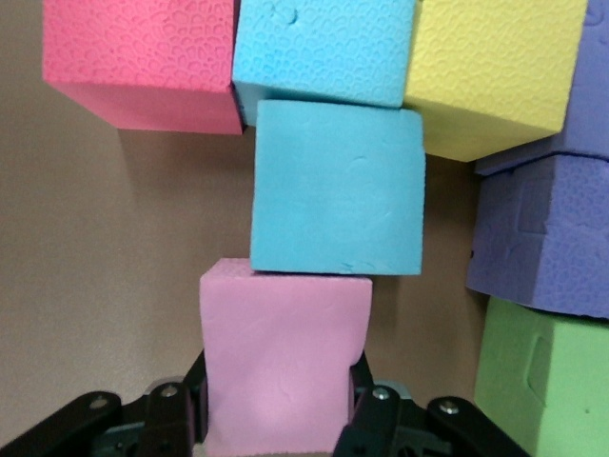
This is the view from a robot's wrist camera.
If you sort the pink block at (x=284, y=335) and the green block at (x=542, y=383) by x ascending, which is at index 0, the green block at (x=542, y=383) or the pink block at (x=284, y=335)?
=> the pink block
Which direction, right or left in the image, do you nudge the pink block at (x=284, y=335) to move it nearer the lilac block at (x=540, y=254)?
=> right
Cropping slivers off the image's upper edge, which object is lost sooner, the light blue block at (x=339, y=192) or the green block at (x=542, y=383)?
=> the light blue block
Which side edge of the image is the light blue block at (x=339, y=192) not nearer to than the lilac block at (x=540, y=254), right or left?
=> right
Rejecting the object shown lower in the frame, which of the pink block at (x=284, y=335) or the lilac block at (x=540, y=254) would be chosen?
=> the lilac block
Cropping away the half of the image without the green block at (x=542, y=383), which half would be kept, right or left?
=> right
